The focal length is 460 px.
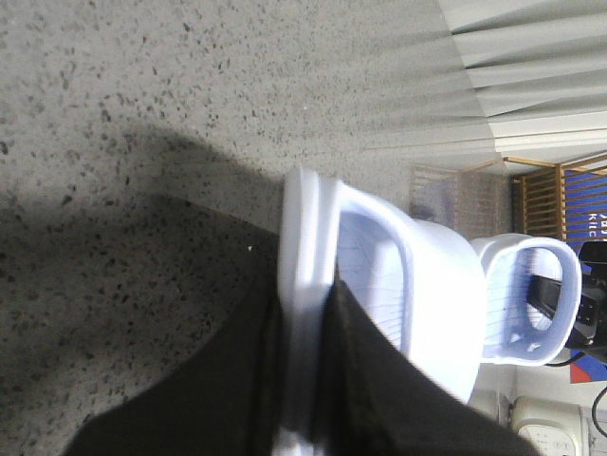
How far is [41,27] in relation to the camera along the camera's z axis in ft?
0.40

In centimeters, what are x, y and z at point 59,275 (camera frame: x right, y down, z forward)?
(-6.5, 1.8, 12.5)

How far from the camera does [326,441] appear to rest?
94 millimetres

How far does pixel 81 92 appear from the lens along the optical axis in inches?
5.24

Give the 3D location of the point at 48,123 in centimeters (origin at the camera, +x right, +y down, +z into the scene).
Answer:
(-6.8, -2.2, 12.4)

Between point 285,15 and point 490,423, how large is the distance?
220 millimetres

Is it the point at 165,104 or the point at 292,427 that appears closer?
the point at 292,427

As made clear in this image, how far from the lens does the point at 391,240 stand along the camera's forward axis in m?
0.20

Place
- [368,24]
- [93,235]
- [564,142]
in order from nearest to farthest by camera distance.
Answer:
[93,235] → [368,24] → [564,142]

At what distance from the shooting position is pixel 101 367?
0.14 m

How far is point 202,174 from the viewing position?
0.18 meters

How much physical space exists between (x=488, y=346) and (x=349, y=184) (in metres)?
0.22

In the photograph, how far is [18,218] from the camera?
11.6 cm

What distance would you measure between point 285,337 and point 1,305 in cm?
6.8

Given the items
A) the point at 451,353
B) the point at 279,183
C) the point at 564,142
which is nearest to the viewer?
the point at 451,353

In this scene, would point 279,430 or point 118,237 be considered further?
point 118,237

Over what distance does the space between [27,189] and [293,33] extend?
168 millimetres

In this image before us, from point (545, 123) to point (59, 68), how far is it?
1091mm

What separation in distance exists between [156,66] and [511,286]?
0.38 metres

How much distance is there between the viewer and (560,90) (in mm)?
843

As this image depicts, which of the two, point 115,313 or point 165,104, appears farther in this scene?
point 165,104

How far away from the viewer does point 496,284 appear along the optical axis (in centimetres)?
41.6

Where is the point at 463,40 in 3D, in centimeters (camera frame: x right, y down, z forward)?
(23.0, -24.1, 67.8)
